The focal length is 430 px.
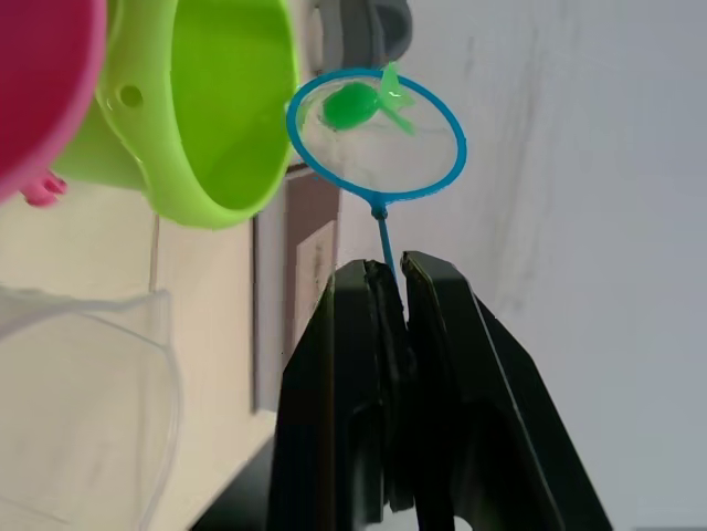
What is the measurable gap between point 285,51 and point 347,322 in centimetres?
17.6

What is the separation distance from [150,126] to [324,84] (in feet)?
0.245

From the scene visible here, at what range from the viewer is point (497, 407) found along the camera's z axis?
2.21 inches

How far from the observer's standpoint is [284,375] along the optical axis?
0.065 metres

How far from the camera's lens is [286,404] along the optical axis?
0.061 m

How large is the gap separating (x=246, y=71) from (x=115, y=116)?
0.089 m

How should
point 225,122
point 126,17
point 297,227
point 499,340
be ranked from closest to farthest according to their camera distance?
point 499,340 → point 126,17 → point 225,122 → point 297,227

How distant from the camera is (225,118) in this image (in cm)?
20.9

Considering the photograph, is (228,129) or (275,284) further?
(275,284)

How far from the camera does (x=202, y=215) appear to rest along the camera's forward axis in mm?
165

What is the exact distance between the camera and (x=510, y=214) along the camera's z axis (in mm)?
568

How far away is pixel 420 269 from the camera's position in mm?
77

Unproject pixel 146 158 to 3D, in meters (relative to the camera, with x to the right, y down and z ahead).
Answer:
(-0.069, -0.034, 0.142)

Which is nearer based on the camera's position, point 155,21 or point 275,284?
point 155,21

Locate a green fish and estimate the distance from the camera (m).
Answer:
(359, 105), 0.173 m

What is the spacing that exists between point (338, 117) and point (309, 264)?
0.279 meters

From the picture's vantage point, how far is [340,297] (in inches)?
2.87

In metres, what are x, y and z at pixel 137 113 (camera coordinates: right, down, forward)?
(-0.067, -0.046, 0.132)
